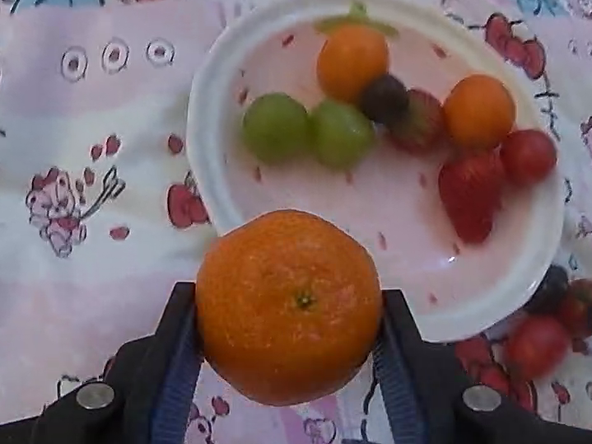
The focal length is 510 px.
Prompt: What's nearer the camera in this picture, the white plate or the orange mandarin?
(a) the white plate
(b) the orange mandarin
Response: b

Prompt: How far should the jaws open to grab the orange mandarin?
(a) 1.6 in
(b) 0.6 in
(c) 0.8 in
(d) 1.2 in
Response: a

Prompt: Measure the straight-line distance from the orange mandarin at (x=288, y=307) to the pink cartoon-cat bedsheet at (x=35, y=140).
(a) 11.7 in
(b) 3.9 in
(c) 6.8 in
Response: c

